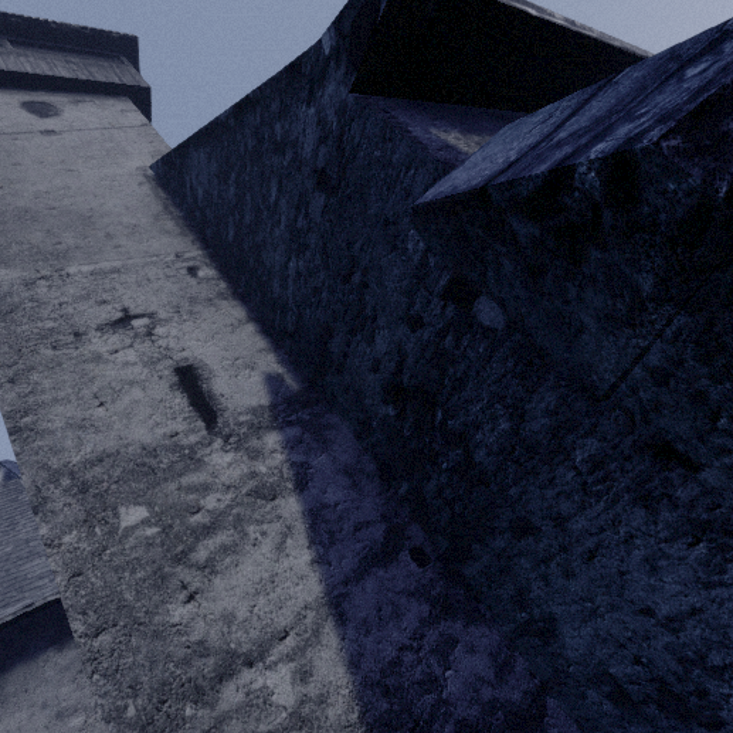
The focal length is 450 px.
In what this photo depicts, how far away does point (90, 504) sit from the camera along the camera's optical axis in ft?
10.1

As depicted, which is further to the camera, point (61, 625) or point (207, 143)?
point (61, 625)

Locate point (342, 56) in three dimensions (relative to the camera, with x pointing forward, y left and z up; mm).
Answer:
(3069, 163, 2000)

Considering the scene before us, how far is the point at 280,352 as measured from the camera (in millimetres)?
4705

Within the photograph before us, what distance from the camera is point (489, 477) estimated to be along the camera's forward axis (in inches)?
118

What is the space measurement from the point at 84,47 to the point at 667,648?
11.8 m

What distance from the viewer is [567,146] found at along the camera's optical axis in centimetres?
149

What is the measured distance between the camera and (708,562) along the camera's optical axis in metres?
2.09

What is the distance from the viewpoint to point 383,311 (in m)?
3.40

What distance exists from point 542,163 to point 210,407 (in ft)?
10.7

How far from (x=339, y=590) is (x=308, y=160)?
128 inches

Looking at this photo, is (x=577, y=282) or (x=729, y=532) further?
(x=729, y=532)

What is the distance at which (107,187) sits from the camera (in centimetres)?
594

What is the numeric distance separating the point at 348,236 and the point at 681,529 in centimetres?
275

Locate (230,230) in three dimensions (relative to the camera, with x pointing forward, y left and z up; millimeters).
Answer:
(5068, 1510, 1487)

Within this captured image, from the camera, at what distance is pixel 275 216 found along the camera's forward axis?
4.23 metres

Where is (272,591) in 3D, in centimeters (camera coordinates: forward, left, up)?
(301, 65, -156)

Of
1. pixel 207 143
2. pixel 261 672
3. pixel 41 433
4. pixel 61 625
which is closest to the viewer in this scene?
pixel 261 672

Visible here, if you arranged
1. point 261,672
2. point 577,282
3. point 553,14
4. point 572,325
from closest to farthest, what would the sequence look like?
point 577,282 < point 572,325 < point 261,672 < point 553,14

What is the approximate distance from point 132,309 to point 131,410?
1.30 meters

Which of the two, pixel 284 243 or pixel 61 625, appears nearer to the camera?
pixel 284 243

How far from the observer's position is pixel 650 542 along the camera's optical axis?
2276mm

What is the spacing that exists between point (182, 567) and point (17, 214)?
14.9 feet
